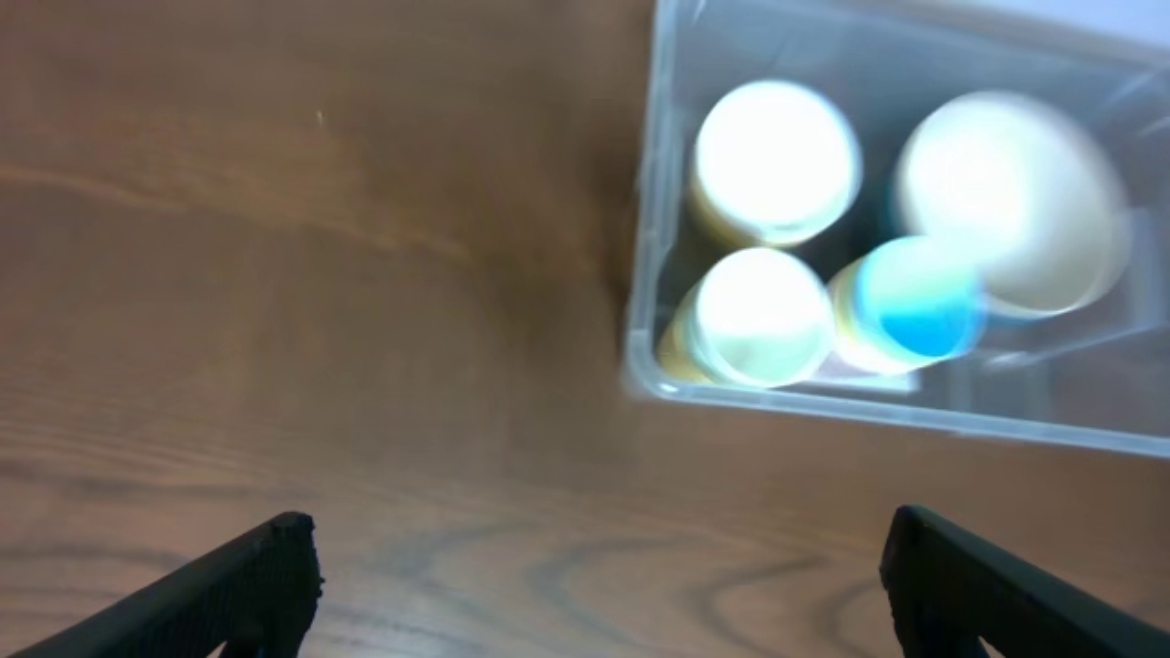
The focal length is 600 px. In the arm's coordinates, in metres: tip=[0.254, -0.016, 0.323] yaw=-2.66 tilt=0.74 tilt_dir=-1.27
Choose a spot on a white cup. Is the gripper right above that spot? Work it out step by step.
White cup: at (777, 152)
Going straight down, the gripper lands at: (506, 504)
Gap right in the image ≈ 0.198 m
Gap up in the image ≈ 0.268 m
Image right, in the arm's axes = (cos(yaw), sin(yaw)) = (cos(-2.66), sin(-2.66)) = (-0.886, -0.463)
Image up, in the arm's axes = (-sin(yaw), cos(yaw)) = (0.463, -0.886)
Move = gap right * image right + gap up * image up = 0.198 * (-0.886, -0.463) + 0.268 * (0.463, -0.886) = (-0.051, -0.329) m
Target = tip + move = (0.254, -0.016) + (-0.051, -0.329) = (0.203, -0.345) m
Length of the move = sqrt((-0.051)^2 + (-0.329)^2) = 0.333 m
Lined up (within 0.02 m)? 0.333 >= 0.02, so no
